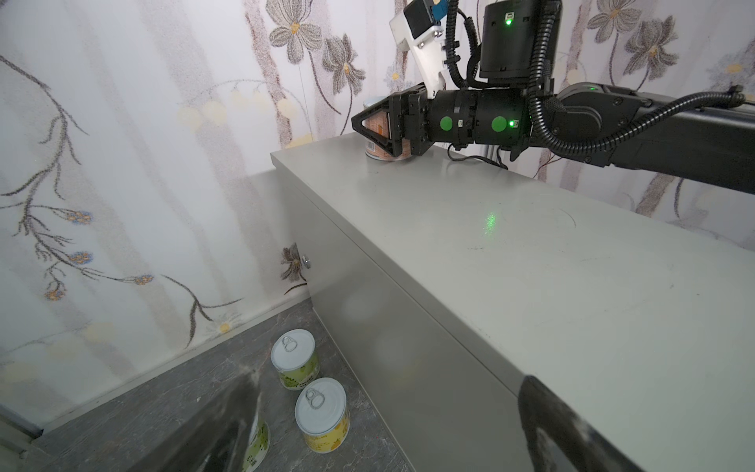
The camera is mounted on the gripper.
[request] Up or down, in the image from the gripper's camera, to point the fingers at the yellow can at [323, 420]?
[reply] To face the yellow can at [323, 420] head-on, the arm should shift in its camera frame down.
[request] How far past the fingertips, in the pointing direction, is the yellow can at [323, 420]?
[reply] Depth-wise, along the approach, the yellow can at [323, 420] lies in front of the fingers by 0.164 m.
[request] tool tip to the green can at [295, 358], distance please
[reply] From the end effector fingertips to the green can at [295, 358] it is 0.420 m.
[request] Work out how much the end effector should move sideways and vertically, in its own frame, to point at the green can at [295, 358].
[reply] To line the gripper up with the green can at [295, 358] in its own frame, it should move 0.153 m left and 0.296 m down.
